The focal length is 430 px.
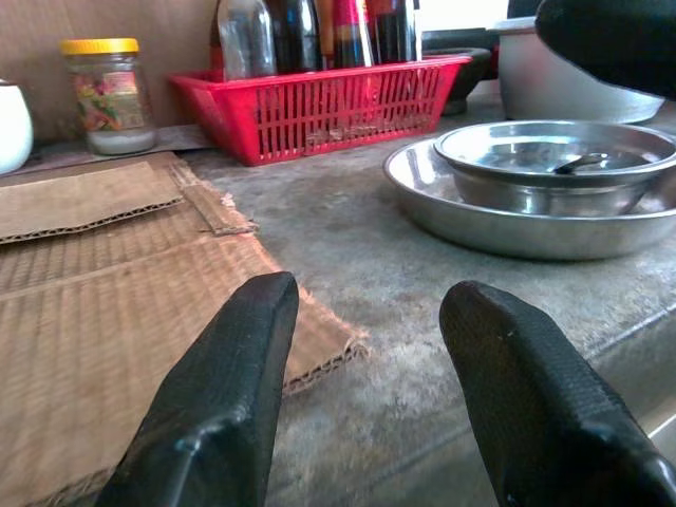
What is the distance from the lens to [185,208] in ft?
0.978

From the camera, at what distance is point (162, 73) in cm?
53.6

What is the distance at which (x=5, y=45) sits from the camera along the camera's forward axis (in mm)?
457

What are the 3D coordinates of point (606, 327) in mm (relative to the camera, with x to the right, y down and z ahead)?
(106, 31, 171)

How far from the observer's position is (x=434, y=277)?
0.700 feet

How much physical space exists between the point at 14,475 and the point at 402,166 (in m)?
0.250

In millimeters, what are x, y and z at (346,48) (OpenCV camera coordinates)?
(5, -215, 452)

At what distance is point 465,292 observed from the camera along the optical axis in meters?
0.094

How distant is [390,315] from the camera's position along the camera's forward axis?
0.612ft

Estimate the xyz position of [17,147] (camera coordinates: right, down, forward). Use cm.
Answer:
(-32.2, -10.3, 42.1)

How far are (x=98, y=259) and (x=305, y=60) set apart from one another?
303mm

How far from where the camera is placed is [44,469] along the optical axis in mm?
117

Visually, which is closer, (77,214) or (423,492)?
(423,492)

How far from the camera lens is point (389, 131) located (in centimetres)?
48.9

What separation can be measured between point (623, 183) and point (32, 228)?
1.158ft

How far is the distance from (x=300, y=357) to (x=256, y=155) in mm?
310

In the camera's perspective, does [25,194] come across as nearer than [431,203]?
No

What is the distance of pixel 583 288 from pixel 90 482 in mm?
201

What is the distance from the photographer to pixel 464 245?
0.782 ft

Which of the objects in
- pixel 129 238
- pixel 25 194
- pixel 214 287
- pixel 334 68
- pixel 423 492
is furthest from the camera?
pixel 334 68

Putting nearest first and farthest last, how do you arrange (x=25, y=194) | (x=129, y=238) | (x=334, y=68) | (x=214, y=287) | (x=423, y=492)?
(x=423, y=492), (x=214, y=287), (x=129, y=238), (x=25, y=194), (x=334, y=68)

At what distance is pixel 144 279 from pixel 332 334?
11.6cm

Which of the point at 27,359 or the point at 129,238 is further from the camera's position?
the point at 129,238
